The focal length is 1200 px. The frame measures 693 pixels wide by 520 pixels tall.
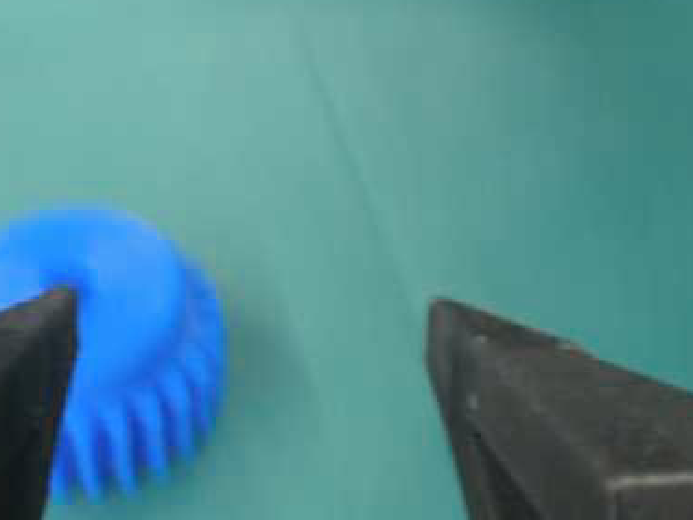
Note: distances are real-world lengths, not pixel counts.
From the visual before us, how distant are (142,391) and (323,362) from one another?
65 millimetres

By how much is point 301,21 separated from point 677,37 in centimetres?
14.4

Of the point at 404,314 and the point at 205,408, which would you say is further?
the point at 404,314

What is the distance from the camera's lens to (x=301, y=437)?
0.328 meters

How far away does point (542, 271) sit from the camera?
37.8 cm

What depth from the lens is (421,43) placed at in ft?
1.510

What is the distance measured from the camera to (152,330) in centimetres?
29.8

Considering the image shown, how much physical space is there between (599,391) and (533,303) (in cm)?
25.3

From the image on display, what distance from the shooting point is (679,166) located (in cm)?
41.6

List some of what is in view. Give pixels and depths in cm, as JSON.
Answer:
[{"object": "gear", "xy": [100, 334], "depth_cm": 29.6}]

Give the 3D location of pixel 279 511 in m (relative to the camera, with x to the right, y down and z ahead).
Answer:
(-0.018, 0.066, 0.311)

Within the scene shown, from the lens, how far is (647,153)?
420 mm

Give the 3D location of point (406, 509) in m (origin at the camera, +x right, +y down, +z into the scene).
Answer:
(0.016, 0.065, 0.313)

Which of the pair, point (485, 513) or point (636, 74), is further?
point (636, 74)

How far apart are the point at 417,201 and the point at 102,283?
0.417 feet

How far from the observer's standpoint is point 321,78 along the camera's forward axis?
44.2 centimetres

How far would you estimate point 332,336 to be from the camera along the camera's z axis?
0.354 m

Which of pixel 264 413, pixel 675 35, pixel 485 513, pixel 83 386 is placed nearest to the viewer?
pixel 485 513
